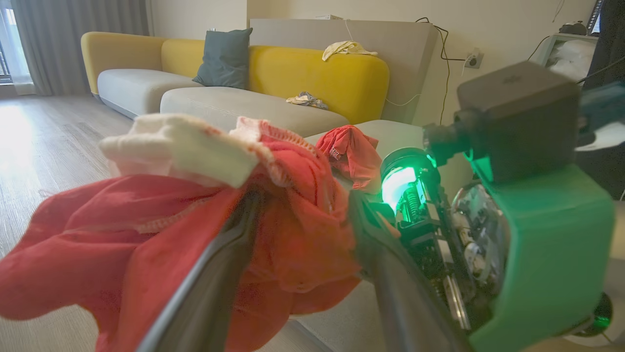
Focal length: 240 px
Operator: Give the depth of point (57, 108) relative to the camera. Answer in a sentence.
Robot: It's 2.02 metres away.
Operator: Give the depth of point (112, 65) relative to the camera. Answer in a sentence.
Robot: It's 2.19 metres away.
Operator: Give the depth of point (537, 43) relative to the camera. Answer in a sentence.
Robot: It's 1.21 metres away.
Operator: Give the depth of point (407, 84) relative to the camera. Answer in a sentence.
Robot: It's 1.45 metres away.
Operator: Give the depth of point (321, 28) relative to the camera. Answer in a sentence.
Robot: It's 1.65 metres away.
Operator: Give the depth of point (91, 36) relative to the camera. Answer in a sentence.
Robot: It's 2.03 metres away.
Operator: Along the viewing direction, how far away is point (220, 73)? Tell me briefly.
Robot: Somewhere near 1.74 metres.
